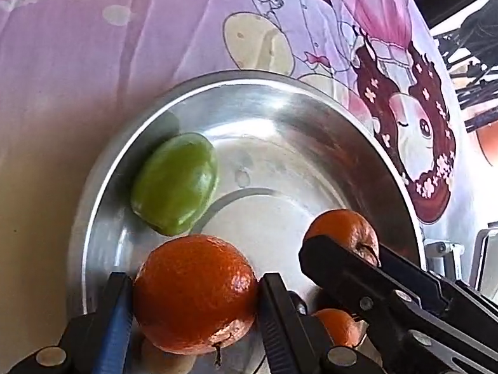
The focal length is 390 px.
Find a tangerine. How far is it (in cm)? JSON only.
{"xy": [194, 287], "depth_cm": 10.9}
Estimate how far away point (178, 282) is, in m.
0.110
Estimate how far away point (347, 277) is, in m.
0.137
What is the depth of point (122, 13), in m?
0.219
